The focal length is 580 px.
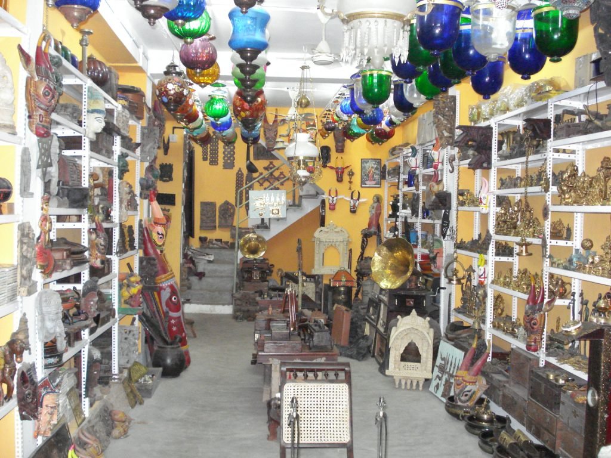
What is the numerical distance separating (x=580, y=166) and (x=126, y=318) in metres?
4.91

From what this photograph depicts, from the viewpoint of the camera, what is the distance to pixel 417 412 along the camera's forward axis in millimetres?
5324

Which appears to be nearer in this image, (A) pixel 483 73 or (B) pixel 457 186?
(A) pixel 483 73

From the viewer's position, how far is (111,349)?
17.3ft

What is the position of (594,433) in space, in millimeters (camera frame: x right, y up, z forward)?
(1247, -884, 2484)

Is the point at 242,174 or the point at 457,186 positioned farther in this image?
the point at 242,174

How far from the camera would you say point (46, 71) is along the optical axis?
3.17 m

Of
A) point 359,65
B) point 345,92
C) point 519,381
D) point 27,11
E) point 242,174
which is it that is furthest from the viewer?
point 242,174

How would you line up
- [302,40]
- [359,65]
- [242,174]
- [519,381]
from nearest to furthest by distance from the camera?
[359,65] < [519,381] < [302,40] < [242,174]

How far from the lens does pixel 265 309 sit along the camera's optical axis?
7285 mm

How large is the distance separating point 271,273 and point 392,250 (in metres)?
5.03

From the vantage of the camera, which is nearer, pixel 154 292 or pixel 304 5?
pixel 304 5

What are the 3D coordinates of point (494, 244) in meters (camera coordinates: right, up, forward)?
(1.77, -0.15, 5.40)

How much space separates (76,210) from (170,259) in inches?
257

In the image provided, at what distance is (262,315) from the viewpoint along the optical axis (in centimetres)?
596

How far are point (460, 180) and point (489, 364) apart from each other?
6.94 feet

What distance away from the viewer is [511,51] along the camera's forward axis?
116 inches

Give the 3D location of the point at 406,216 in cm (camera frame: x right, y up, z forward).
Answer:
(153, 20, 878)

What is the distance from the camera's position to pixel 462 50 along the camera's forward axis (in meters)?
2.76

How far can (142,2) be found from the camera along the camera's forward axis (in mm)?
2266

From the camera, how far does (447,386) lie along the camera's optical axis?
5.60 meters

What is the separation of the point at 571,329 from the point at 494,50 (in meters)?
1.76

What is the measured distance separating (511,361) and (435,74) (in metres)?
2.72
